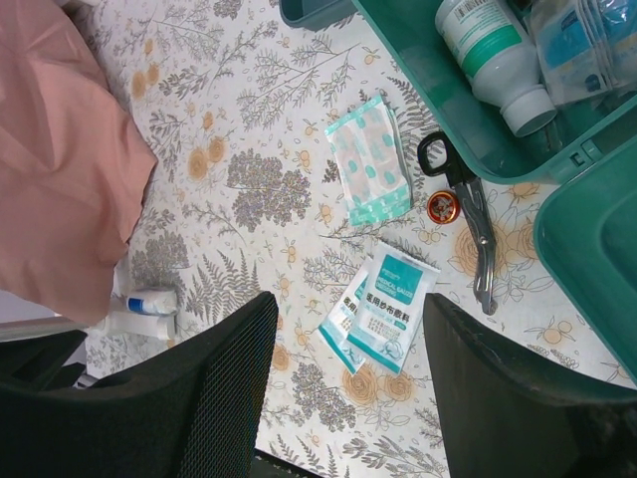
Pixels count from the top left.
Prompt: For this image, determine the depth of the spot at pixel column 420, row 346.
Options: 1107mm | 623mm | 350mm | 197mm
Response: 350mm

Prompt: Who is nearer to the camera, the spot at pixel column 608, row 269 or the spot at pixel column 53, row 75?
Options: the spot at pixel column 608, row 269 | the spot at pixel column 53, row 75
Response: the spot at pixel column 608, row 269

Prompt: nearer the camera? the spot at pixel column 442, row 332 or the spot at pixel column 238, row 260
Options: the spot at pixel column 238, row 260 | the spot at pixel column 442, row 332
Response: the spot at pixel column 442, row 332

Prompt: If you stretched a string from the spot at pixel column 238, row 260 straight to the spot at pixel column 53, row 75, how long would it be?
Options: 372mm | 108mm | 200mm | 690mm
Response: 372mm

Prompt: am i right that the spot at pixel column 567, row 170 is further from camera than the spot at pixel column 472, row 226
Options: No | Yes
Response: No

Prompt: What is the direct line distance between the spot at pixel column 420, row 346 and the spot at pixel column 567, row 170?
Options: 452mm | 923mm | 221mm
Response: 221mm

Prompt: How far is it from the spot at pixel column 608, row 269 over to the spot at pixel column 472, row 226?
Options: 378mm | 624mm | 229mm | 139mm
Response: 139mm

